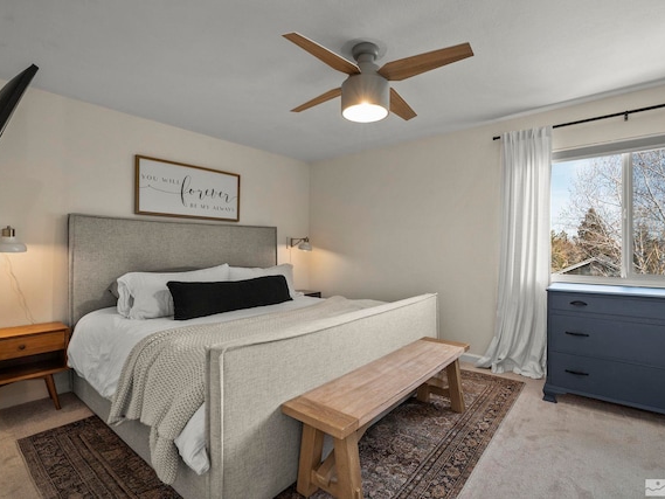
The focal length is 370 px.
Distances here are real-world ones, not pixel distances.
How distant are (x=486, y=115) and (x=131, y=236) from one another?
132 inches

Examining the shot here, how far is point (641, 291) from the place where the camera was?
258 cm

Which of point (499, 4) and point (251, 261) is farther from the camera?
point (251, 261)

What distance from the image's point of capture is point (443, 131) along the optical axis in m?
3.74

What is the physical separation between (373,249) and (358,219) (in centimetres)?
43

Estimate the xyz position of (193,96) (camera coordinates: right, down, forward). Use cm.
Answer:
(-110, -121, 296)

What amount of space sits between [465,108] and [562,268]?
5.54 feet

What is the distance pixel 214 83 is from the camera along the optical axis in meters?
2.74

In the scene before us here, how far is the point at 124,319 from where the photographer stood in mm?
2689

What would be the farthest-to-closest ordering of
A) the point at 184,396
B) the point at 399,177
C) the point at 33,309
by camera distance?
the point at 399,177 > the point at 33,309 > the point at 184,396

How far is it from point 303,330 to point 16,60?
2570mm

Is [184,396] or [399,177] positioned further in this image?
[399,177]

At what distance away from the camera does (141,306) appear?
278 centimetres

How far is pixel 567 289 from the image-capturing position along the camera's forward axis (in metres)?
2.74

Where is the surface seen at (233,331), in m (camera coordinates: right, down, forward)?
(-0.63, 0.52, 2.38)

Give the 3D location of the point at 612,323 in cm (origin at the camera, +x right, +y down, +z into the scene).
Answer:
(197, 52, 254)

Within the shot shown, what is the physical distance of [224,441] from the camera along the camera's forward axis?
1.53 m

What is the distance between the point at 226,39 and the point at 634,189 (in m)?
3.30

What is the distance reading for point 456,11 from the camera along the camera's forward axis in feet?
6.28

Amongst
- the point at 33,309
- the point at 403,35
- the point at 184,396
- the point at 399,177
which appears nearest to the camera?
the point at 184,396

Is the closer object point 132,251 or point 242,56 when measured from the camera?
point 242,56

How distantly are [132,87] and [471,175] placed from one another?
3024mm

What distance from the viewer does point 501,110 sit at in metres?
3.20
